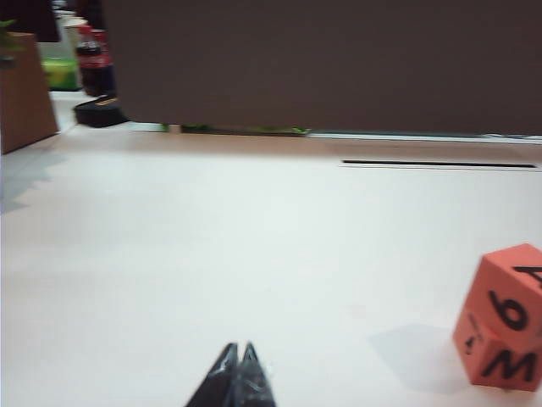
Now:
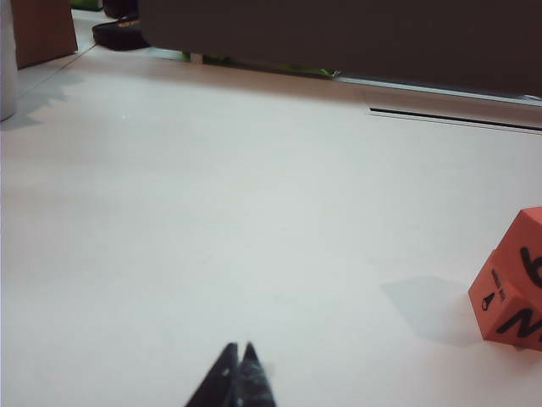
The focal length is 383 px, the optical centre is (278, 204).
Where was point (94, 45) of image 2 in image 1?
[75, 124]
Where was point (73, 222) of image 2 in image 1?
[60, 306]
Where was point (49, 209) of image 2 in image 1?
[36, 295]
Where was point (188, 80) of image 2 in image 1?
[168, 149]
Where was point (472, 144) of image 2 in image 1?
[442, 186]
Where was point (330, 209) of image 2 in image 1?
[312, 264]
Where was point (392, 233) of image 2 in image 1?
[373, 283]
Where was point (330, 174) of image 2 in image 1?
[310, 229]
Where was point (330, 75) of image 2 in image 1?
[302, 132]
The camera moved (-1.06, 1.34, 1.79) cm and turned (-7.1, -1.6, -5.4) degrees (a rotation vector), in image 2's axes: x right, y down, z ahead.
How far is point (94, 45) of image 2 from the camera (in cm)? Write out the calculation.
Same point in image 1: (75, 124)
Lens distortion: small
With the camera's turn undone = (75, 124) rotated by (7.1, 1.6, 5.4) degrees = (92, 55)
Disparity in y = 55 - 45 = 10 px
Pixels from centre = 55 - 204 = -149 px
Depth = (focal length · move down - pixels from centre · move ahead) / disparity = (383 · 1.34 - (-149) · 1.79) / 10 = (513.22 - (-266.71)) / 10 = 779.93 / 10 = 78.0 cm
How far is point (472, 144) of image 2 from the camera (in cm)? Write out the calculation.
Same point in image 1: (442, 186)
Lens distortion: small
With the camera's turn undone = (442, 186) rotated by (7.1, 1.6, 5.4) degrees = (460, 154)
Disparity in x = 460 - 472 = -12 px
Pixels from centre = 460 - 278 = 182 px
Depth = (focal length · move right - pixels from centre · move ahead) / disparity = (383 · (-1.06) - 182 · 1.79) / (-12) = (-405.98 - 325.78) / (-12) = -731.76 / (-12) = 61.0 cm
